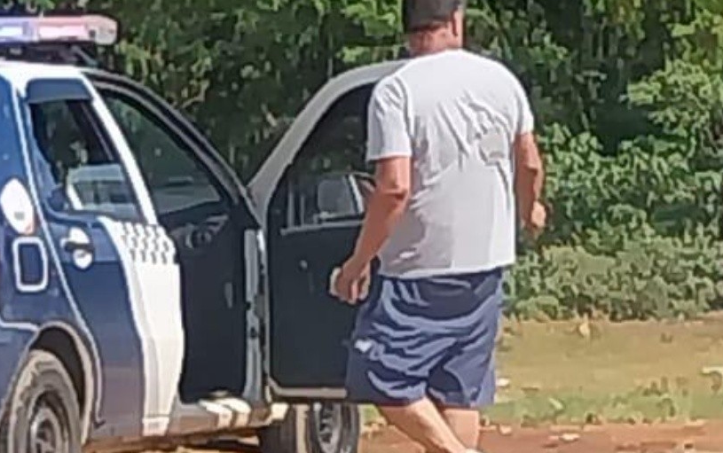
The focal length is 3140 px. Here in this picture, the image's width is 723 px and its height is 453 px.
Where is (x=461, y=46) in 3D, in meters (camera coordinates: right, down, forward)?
(0.33, -0.60, 10.40)

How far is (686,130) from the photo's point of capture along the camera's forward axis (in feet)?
95.9

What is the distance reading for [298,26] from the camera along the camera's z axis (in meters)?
32.2

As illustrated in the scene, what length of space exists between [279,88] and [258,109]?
450mm

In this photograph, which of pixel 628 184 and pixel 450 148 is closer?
pixel 450 148

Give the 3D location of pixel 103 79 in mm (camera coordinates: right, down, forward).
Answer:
(-892, -509, 10818)

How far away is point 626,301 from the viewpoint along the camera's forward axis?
2627 centimetres

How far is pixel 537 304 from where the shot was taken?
86.0 ft

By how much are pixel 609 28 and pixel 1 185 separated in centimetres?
2204

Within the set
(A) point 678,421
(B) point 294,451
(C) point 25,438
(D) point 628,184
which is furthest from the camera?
(D) point 628,184

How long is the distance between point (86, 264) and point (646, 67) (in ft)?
72.9

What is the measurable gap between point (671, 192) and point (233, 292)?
18.3 m

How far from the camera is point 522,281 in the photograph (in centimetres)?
2655

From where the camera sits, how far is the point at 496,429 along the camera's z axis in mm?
15936

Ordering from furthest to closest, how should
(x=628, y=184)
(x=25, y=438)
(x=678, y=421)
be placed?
(x=628, y=184)
(x=678, y=421)
(x=25, y=438)

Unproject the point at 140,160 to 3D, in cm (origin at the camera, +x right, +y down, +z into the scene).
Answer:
(-77, -23, 1088)

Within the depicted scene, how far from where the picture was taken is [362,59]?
31.3 m

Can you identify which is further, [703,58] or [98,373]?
[703,58]

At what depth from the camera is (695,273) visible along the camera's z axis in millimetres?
26881

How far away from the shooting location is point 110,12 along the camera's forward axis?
35.8m

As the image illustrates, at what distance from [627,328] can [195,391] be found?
45.1 ft

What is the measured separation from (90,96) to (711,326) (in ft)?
45.7
